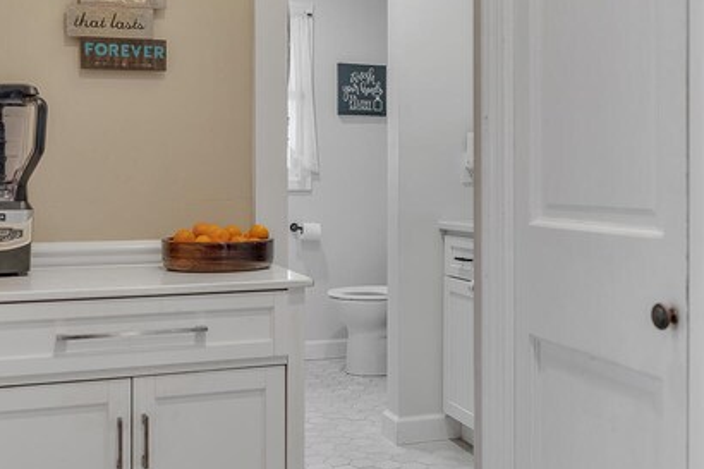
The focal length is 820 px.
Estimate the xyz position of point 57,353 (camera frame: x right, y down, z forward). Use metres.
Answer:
(-0.62, 0.25, 1.75)

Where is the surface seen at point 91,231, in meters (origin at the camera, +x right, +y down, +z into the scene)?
(-0.71, -0.01, 2.26)

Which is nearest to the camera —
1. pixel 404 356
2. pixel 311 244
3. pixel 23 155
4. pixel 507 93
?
pixel 507 93

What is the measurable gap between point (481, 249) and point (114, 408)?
867 mm

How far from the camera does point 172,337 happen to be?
1841 mm

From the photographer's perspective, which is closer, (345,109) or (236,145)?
(236,145)

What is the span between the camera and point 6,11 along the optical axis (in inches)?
85.9

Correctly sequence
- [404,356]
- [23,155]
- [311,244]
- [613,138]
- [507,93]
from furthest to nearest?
1. [311,244]
2. [404,356]
3. [23,155]
4. [507,93]
5. [613,138]

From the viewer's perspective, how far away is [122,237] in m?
2.28

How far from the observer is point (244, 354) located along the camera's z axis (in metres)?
1.90

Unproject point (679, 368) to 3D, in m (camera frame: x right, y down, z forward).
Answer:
(0.44, 0.18, 1.08)

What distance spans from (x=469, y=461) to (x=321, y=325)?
2211mm

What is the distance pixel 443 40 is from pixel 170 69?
1.63m

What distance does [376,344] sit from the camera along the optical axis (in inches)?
194

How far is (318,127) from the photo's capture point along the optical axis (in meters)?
5.43

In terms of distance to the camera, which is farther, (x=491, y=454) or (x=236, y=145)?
(x=236, y=145)

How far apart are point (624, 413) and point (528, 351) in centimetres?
28

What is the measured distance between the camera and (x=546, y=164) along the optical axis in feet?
4.67

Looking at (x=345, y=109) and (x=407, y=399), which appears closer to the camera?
(x=407, y=399)

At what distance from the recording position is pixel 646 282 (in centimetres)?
114

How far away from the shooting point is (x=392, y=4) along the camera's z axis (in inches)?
142

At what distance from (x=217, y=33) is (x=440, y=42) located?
4.90 feet

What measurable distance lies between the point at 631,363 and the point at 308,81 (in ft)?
14.4
